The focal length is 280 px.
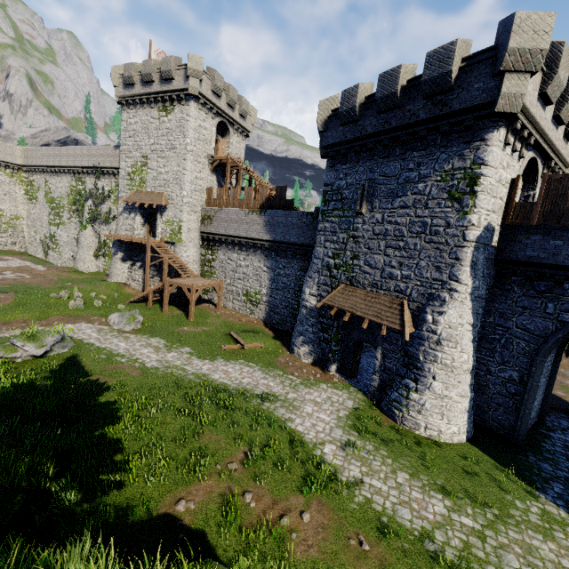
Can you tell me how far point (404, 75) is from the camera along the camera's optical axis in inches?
543

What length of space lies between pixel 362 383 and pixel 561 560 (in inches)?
394

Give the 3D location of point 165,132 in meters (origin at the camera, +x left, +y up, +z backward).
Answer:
(11.91, 15.21, -28.55)

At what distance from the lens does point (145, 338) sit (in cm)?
2012

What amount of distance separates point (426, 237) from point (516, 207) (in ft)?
13.1

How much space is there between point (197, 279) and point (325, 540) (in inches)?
902

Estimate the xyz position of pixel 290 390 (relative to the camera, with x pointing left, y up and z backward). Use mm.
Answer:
(-317, -5823, -15594)

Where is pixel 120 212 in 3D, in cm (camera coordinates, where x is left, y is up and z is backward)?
(1850, 817, -3209)

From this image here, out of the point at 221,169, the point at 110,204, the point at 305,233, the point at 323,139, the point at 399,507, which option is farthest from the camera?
the point at 110,204

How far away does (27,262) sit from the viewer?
124ft

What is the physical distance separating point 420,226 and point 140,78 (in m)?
31.2

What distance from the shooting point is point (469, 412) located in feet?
44.2

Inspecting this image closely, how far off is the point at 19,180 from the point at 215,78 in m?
37.5

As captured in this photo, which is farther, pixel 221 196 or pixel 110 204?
pixel 110 204

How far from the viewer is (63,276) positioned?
114ft

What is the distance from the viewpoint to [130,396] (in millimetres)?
13273

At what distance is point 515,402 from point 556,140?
521 inches

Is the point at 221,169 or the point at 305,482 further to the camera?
the point at 221,169

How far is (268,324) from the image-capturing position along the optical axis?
25.8m

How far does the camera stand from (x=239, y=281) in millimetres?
28078

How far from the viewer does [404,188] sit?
1452 centimetres

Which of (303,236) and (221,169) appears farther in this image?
(221,169)

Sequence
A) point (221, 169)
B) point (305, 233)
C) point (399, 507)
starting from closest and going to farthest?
point (399, 507), point (305, 233), point (221, 169)
